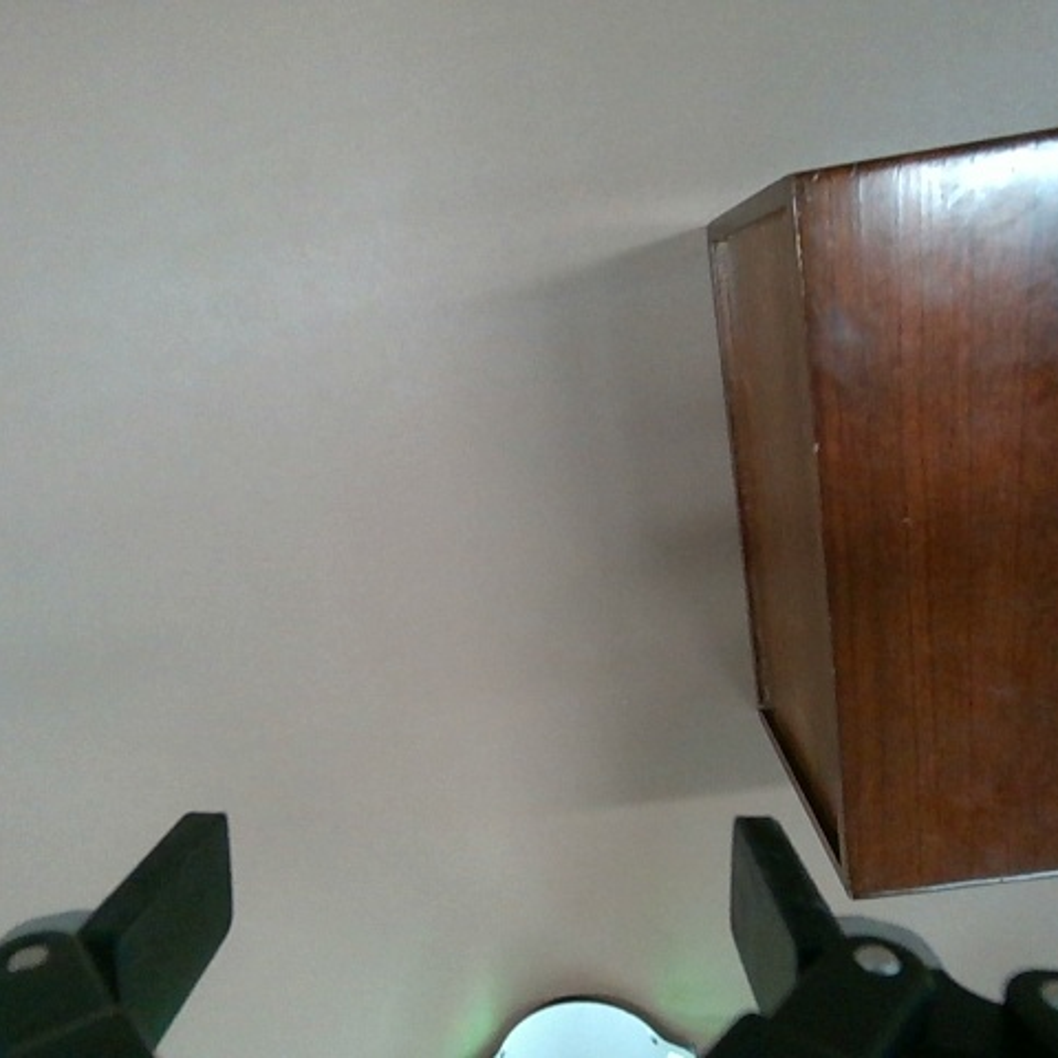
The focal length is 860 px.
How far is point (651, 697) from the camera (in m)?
0.633
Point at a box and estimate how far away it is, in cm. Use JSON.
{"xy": [1012, 508], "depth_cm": 37.3}
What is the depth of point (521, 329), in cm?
57.0
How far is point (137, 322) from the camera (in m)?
0.578
